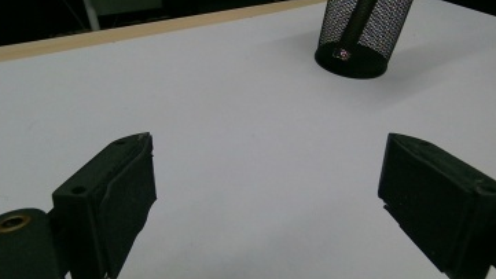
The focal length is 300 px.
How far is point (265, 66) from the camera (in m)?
0.330
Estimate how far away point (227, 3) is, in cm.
115.6
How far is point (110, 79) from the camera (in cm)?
29.3
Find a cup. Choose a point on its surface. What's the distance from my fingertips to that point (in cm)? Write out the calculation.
Where the fingertips would meet: pixel (275, 155), depth ≈ 11.2 cm
Cup: pixel (366, 28), depth ≈ 28.8 cm
Forward = object depth - fingertip depth = 28.8 - 11.2 = 17.6 cm
Right of the fingertips ≈ 10.4 cm
Down from the fingertips ≈ -12.0 cm
Straight-line distance = sqrt(forward^2 + right^2 + down^2) = sqrt(17.6^2 + 10.4^2 + (-12.0)^2) = 23.7 cm
